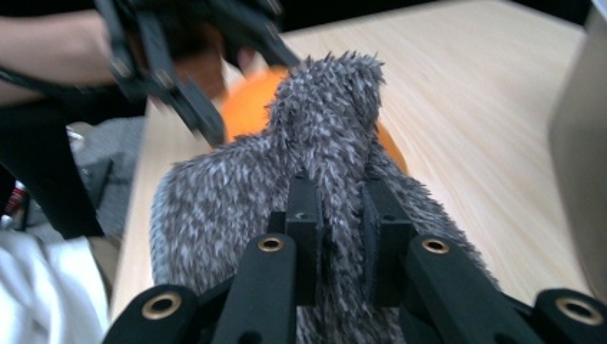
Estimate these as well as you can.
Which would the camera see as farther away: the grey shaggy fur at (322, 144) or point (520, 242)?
Point (520, 242)
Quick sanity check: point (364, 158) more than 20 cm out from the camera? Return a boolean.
False
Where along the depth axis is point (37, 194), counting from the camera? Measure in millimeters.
418 mm
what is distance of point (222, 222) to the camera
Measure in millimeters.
90 mm
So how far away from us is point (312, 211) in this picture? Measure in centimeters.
7.3 cm
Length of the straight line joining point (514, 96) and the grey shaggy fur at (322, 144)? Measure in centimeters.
33.9 cm
